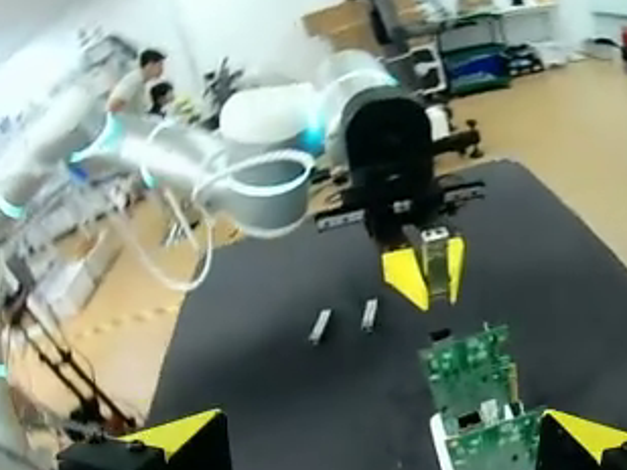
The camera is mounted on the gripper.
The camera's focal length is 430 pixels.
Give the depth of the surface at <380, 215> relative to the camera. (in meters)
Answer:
0.326 m
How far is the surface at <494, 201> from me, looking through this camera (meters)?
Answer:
0.666 m
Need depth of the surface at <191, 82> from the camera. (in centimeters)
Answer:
371.3 cm
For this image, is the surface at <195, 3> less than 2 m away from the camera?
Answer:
no
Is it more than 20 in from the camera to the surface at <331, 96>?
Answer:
no
